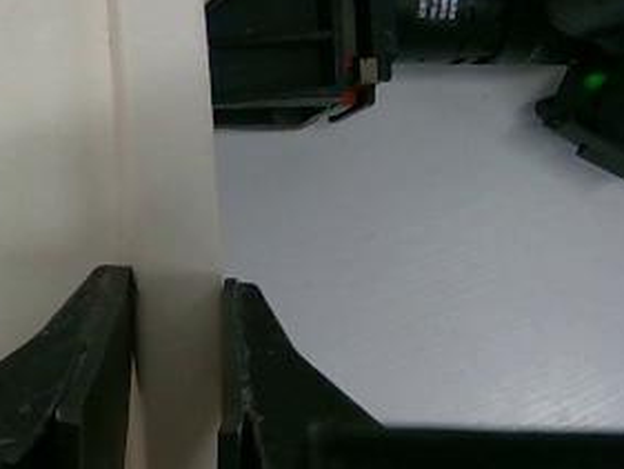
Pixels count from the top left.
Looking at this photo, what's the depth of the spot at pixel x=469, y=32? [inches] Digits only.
14

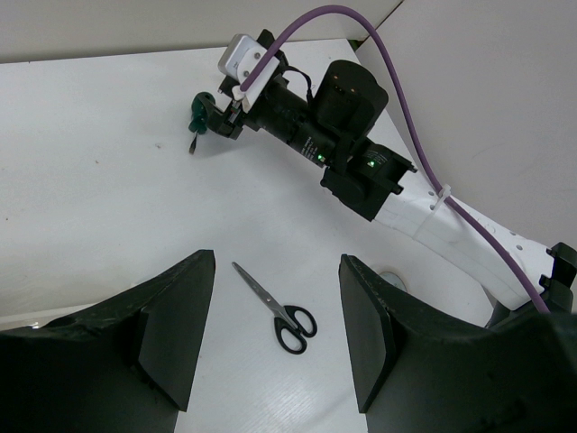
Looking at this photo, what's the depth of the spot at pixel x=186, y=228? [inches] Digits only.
18

